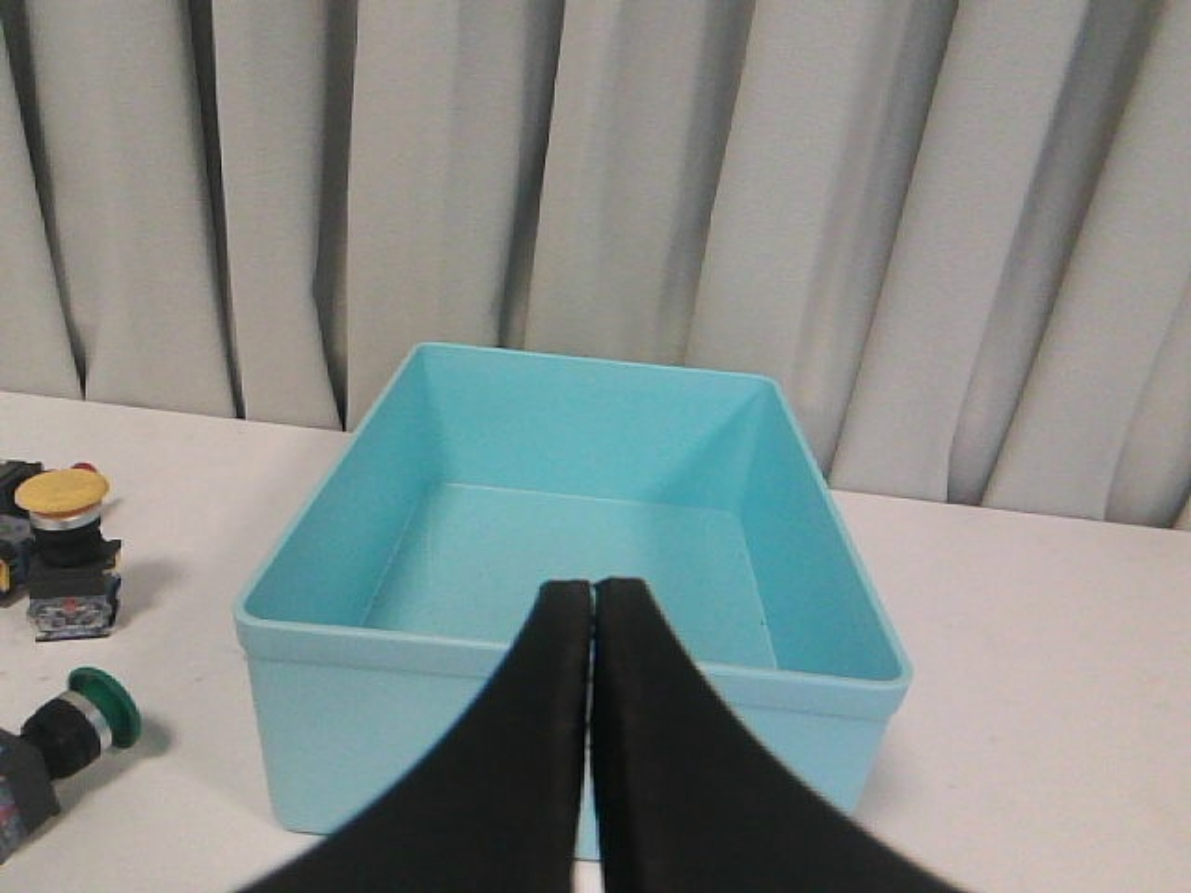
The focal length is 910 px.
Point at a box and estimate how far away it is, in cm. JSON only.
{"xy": [373, 728], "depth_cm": 34.7}
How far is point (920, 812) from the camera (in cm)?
41.4
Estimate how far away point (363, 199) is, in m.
0.599
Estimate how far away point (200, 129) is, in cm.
60.8
